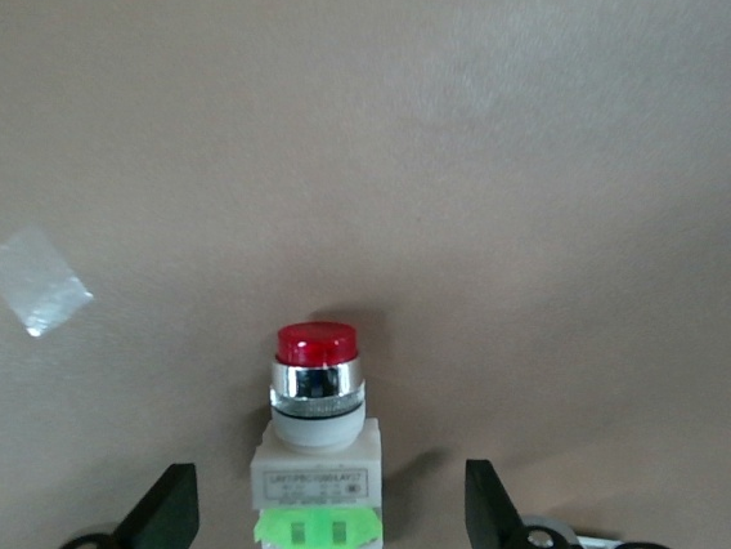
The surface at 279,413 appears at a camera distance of 139 millimeters.
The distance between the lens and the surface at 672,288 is 158 millimeters.
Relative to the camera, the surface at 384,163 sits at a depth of 152 millimeters.
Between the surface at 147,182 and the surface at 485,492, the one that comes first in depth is the surface at 485,492.
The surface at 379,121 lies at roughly 150 millimeters from the camera.
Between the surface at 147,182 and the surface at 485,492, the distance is 132 millimeters.
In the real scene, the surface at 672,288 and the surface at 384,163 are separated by 100 millimeters, point to point.
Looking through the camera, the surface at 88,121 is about 149 millimeters away.
